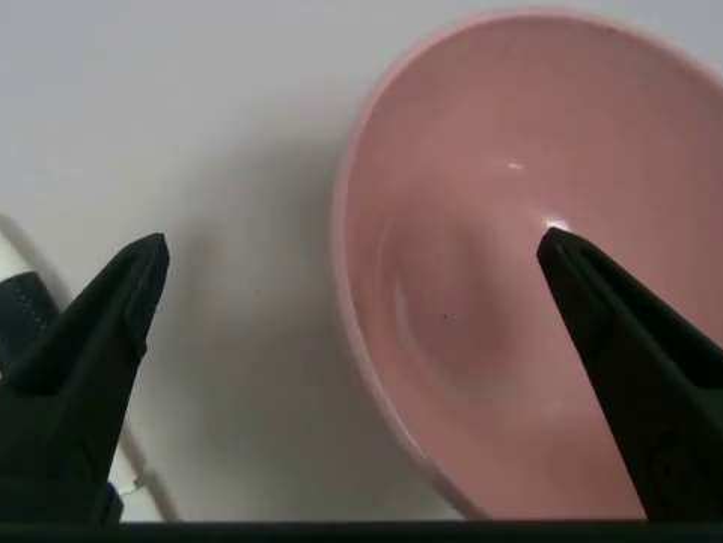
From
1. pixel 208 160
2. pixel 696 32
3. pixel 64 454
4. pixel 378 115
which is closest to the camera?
pixel 64 454

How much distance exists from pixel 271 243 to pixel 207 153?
4.8cm

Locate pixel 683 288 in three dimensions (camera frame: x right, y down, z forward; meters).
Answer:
(0.107, 0.006, 0.171)

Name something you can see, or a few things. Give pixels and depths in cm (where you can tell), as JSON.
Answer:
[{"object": "bowl", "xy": [550, 347], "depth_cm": 19.7}, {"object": "dark band", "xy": [0, 294]}]

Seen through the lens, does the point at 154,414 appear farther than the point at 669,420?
Yes

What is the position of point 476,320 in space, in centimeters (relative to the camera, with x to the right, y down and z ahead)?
(4.4, 1.9, 19.2)

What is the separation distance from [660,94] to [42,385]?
0.623 ft

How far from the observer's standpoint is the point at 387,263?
18.3cm

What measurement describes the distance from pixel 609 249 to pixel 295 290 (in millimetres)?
120

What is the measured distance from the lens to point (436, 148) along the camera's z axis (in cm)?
18.5

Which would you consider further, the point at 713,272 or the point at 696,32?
the point at 696,32

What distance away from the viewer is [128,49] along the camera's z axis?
206 mm

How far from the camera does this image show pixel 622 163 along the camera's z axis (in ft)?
0.60

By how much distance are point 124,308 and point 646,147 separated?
173 millimetres

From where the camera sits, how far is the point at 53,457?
0.07 metres

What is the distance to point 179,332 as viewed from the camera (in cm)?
17.7

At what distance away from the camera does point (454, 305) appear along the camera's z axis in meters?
0.19

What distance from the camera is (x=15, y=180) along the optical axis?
177mm
